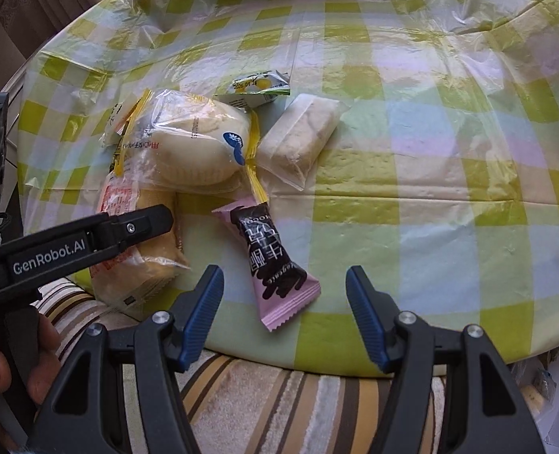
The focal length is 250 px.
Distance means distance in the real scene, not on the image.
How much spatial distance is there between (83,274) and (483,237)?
1.108 ft

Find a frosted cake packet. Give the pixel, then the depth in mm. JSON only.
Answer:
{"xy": [302, 138], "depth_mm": 157}

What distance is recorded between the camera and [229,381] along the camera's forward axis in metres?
0.111

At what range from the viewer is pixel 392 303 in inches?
3.36

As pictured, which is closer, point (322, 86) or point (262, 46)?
point (322, 86)

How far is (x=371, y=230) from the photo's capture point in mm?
143

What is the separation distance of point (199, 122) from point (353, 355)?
0.551ft

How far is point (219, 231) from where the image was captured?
0.546ft

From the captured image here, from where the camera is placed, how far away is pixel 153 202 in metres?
0.147

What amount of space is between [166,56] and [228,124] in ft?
1.001

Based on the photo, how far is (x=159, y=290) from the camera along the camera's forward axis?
0.158 meters

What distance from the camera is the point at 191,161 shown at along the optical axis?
13.9 cm

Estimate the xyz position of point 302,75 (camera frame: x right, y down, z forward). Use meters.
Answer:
(0.021, -0.147, 0.206)

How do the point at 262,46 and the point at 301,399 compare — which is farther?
the point at 262,46

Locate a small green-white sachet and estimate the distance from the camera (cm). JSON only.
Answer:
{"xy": [258, 87], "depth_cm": 17.2}

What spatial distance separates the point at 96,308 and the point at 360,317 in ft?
0.664

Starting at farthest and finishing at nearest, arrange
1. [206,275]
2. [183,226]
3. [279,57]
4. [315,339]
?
[279,57]
[183,226]
[315,339]
[206,275]

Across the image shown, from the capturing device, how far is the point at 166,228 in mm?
143

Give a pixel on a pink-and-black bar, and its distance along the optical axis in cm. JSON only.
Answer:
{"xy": [274, 262], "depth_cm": 12.4}

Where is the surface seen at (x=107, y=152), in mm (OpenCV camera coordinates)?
(-215, -87, 239)

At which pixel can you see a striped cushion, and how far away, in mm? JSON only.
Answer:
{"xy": [266, 409], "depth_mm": 94}
